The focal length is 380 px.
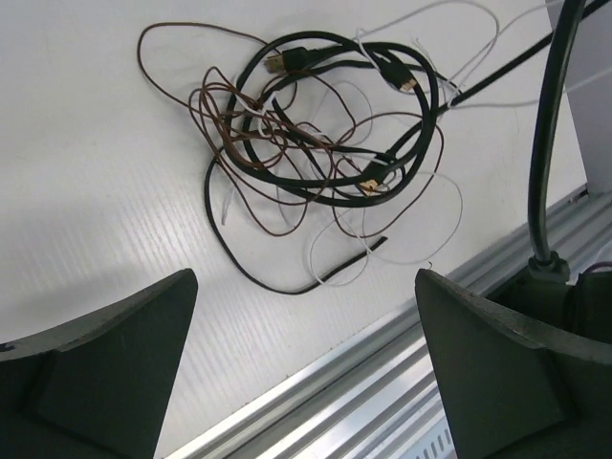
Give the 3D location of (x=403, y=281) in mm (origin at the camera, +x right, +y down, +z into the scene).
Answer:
(104, 41, 350)

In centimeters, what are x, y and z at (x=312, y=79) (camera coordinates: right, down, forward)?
(1.6, -13.5, 31.0)

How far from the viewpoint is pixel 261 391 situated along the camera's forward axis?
285 mm

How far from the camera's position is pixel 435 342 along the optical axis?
4.88 inches

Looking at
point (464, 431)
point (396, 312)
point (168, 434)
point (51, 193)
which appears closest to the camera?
point (464, 431)

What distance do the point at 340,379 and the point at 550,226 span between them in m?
0.38

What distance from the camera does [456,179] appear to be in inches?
15.28

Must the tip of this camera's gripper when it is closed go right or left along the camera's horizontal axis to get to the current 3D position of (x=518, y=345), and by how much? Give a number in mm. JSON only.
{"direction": "right", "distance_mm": 48}

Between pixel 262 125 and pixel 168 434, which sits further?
pixel 262 125

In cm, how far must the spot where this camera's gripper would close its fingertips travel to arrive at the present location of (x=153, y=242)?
13.9

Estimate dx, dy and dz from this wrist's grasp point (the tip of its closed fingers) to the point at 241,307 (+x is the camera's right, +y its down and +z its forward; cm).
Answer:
(-3.8, 3.4, 12.9)

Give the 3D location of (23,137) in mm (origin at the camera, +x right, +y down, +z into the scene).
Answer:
(-159, -61, 220)

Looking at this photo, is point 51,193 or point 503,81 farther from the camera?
point 503,81

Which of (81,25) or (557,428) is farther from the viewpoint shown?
(81,25)

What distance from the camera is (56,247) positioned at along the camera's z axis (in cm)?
22.7

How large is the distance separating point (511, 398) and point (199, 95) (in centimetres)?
26.1

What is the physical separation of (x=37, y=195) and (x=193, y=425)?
0.18m

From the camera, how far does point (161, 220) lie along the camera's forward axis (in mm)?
254

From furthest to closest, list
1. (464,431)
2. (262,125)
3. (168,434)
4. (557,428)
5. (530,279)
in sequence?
(530,279) > (262,125) > (168,434) > (464,431) > (557,428)

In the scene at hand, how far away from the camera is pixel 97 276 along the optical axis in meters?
0.24

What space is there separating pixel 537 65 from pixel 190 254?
20.18 inches

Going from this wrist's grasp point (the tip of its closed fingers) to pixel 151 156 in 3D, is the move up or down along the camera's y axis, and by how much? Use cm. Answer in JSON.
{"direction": "up", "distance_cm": 7.3}

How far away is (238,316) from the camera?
27.7 centimetres

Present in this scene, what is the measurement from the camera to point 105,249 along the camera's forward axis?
0.24 meters

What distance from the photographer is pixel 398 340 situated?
35.0 centimetres

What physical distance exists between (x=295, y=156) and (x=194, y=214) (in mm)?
94

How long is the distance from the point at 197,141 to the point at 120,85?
59 millimetres
